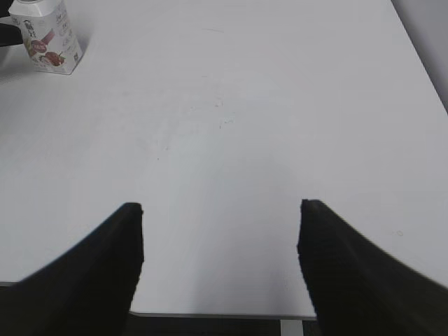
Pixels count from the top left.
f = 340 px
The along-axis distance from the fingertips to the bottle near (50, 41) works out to 14.7 in.
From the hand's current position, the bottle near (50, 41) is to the left.
